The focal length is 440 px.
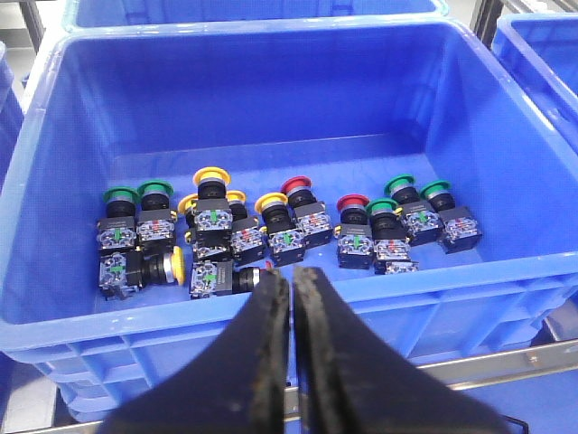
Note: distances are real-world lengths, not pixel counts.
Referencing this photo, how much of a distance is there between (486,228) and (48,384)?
0.429m

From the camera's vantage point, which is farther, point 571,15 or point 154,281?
point 571,15

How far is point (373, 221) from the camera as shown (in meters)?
0.476

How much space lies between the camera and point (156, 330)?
262 mm

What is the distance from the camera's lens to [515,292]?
11.92 inches

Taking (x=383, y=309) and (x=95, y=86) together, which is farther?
(x=95, y=86)

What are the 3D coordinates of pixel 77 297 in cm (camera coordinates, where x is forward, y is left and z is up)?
(37.6, 17.8, -8.3)

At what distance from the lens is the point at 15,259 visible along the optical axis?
281 mm

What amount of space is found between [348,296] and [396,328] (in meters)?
0.086

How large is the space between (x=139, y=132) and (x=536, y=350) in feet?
1.529

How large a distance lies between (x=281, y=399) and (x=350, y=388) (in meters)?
0.025

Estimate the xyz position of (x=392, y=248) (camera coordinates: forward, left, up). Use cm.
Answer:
(45.1, -10.4, -5.1)

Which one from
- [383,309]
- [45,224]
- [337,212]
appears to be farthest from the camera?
[337,212]

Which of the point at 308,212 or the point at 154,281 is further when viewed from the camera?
the point at 308,212

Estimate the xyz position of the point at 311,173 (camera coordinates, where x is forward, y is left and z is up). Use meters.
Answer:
(0.551, -0.027, 0.031)

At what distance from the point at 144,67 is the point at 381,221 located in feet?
0.967

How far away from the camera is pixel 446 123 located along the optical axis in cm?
52.6

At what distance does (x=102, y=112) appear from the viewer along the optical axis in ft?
1.619

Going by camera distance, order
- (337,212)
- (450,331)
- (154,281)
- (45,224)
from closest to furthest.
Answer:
1. (45,224)
2. (450,331)
3. (154,281)
4. (337,212)

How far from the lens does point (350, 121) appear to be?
0.578 metres

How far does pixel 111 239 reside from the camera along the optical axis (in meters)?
0.433

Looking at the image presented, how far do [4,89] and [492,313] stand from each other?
465mm

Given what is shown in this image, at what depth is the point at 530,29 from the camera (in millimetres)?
503
